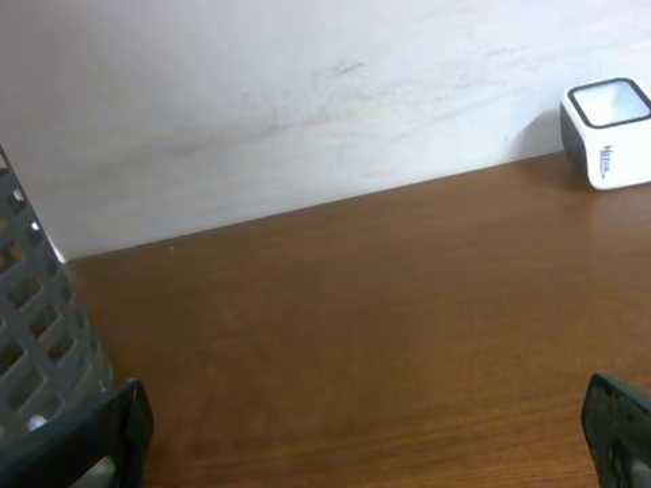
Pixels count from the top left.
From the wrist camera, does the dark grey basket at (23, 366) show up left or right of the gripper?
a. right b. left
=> b.
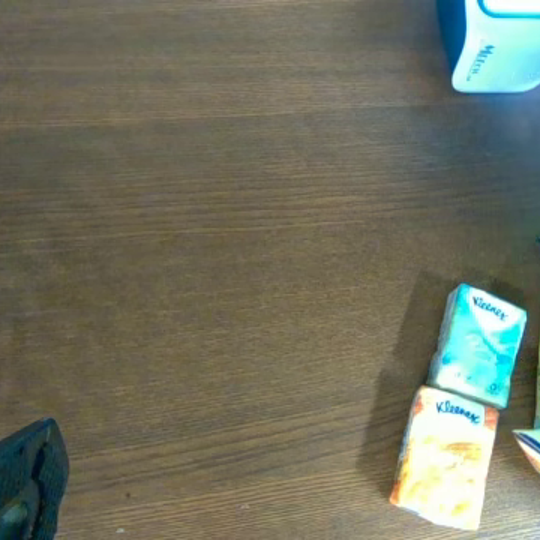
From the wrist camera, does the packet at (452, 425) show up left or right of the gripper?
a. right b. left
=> a.
